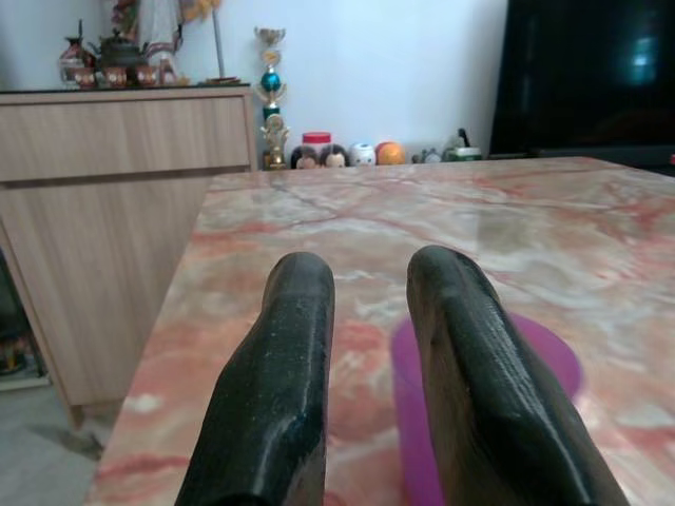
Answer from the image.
Operator: How far into the scene is the spot at (579, 220), counting from the camera in inches? Answer in a sentence.
Robot: The camera is 22.5 in from the spot at (579, 220).
Operator: For this image, determine the depth of the spot at (353, 332). I need it in inches. Answer in a sentence.
Robot: The depth is 13.1 in.
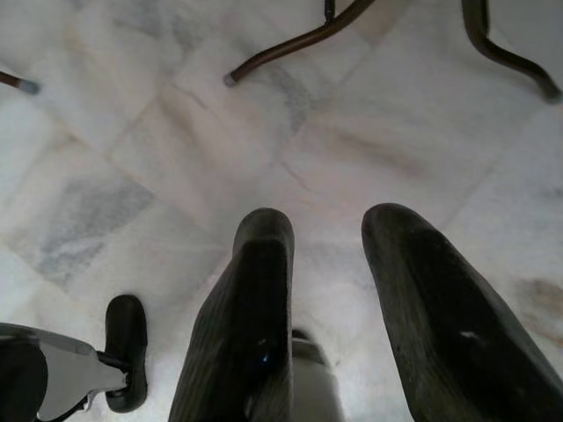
Operator: How far into the scene is the spot at (323, 330), counting from the camera in inches? Answer in a sentence.
Robot: The camera is 24.3 in from the spot at (323, 330).
Operator: For this image, determine the depth of the spot at (281, 180). I need it in inches. Answer in a sentence.
Robot: The depth is 26.1 in.
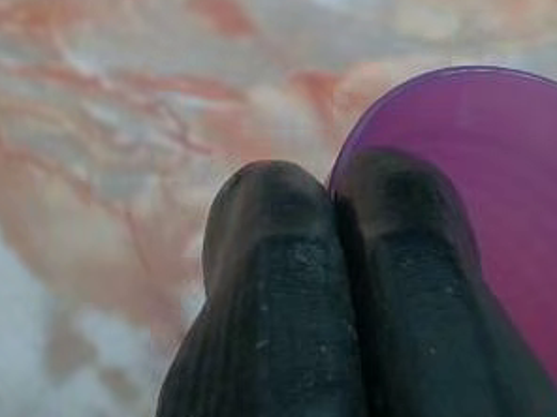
Operator: How far into the scene is the spot at (27, 235), counting from the camera in inches? Answer in a sentence.
Robot: The camera is 7.9 in from the spot at (27, 235).
Operator: For this image, determine the depth of the spot at (168, 186). I need it in inches. Answer in a sentence.
Robot: The depth is 8.7 in.
